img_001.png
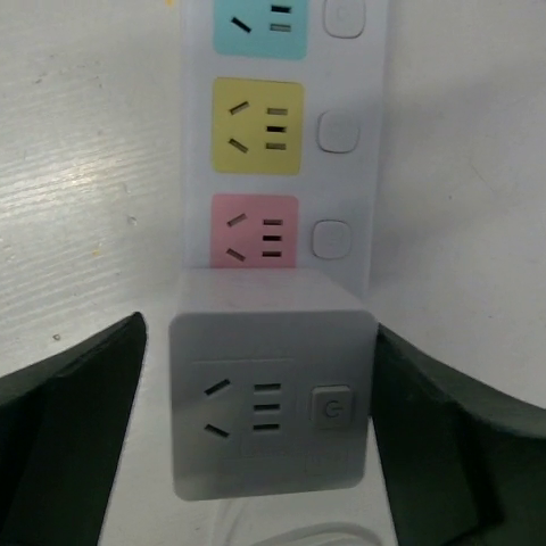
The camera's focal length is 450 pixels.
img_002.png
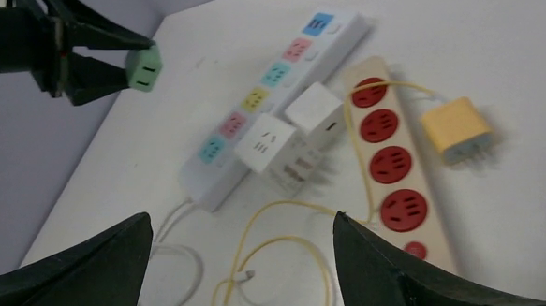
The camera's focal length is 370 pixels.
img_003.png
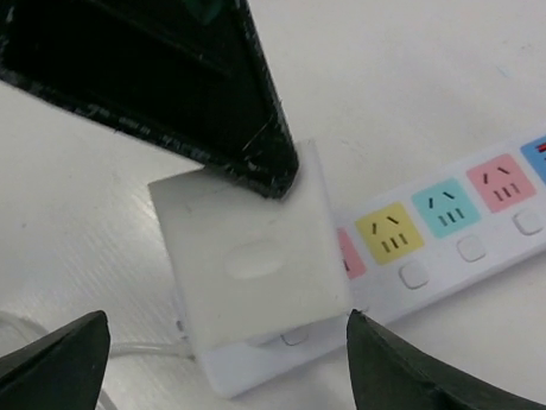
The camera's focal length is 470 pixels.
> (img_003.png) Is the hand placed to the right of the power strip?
no
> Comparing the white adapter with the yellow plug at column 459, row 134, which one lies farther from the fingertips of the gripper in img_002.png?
the white adapter
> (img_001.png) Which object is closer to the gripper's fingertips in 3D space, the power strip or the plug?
the plug
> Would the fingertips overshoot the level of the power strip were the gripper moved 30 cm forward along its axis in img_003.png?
yes
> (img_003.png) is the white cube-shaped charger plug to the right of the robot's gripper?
yes
